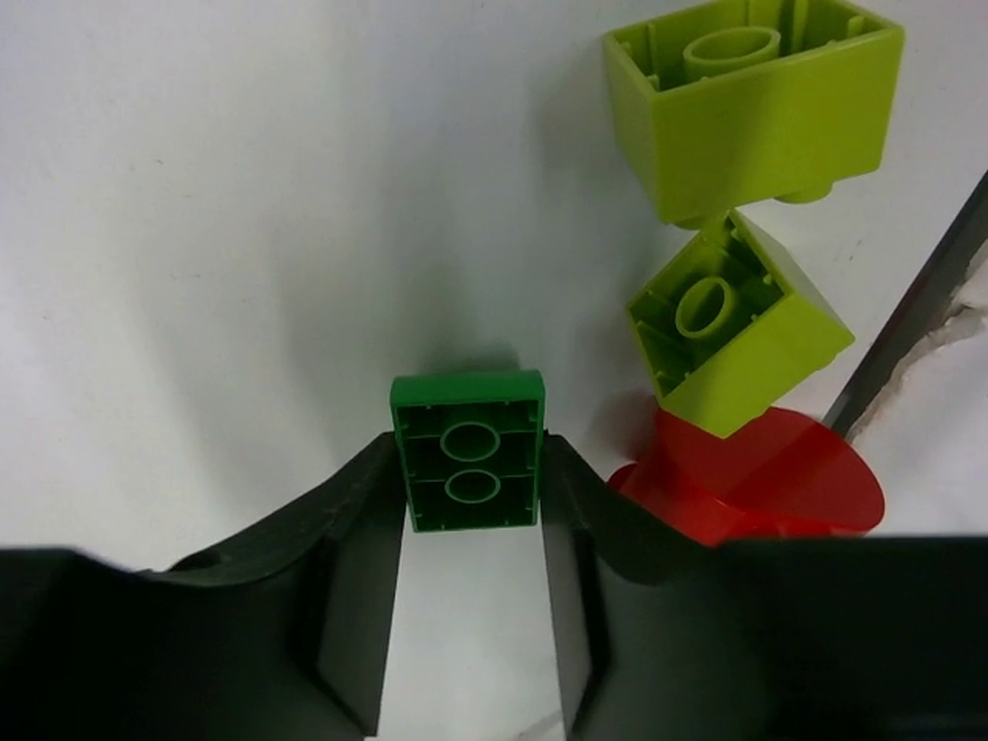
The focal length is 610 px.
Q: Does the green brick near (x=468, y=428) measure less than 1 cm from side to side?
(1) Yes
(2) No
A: 2
